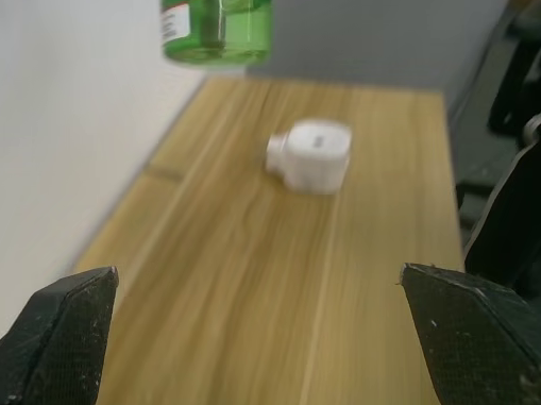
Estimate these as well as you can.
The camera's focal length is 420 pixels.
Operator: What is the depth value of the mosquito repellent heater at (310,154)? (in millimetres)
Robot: roughly 378 mm
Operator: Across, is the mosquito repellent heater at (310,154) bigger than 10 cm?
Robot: no
